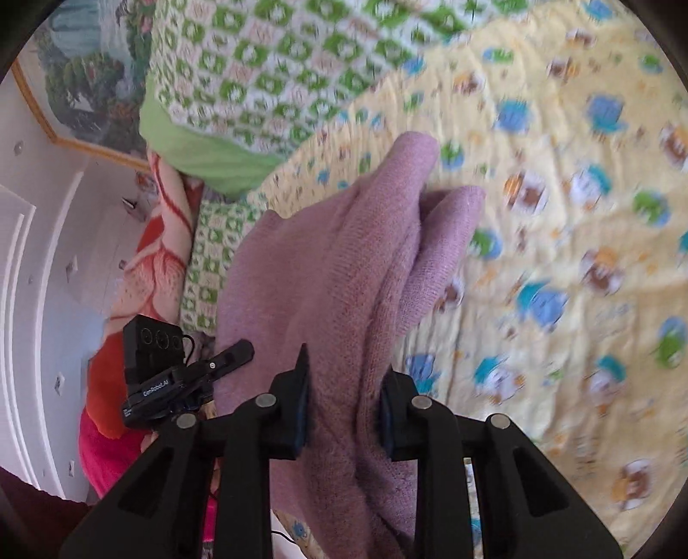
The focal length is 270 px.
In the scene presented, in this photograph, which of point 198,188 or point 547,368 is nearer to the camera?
point 547,368

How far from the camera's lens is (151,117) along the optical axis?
0.381 metres

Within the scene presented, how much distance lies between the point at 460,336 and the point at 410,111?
0.210 m

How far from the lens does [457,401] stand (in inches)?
6.20

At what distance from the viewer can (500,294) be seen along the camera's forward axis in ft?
0.504

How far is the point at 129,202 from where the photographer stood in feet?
6.331

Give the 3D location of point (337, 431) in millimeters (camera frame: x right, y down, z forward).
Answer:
(-1, 53, 85)

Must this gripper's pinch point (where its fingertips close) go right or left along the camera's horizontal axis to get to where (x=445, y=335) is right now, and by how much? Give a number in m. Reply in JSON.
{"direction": "right", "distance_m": 0.071}

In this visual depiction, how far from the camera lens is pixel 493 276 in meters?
0.159

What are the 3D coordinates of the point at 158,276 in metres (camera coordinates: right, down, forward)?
(-0.461, -0.018, 0.551)

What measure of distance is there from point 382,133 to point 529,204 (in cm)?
17.7

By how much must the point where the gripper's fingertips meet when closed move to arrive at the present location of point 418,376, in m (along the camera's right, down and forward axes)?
(0.056, 0.032, 0.053)

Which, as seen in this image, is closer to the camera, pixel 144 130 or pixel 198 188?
pixel 144 130

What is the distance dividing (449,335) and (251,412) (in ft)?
0.471

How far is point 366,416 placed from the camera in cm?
8.7

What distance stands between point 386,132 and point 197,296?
0.545 m

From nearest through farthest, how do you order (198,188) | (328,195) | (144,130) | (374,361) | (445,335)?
(374,361)
(445,335)
(328,195)
(144,130)
(198,188)

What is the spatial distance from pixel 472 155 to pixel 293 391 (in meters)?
0.193

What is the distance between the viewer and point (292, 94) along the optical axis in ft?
0.978

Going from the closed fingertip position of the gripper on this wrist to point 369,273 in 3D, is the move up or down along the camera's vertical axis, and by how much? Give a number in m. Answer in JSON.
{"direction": "up", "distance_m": 0.041}

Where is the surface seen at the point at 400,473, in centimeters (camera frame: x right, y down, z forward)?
(2.3, 7.4, 8.2)

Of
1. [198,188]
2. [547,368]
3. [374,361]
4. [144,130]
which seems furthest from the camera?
[198,188]

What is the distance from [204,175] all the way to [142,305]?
0.384 meters

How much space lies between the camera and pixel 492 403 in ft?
0.458

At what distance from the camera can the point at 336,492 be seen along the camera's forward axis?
0.081 metres

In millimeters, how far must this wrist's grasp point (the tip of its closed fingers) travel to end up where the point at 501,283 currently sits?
115

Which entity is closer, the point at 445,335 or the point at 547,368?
the point at 547,368
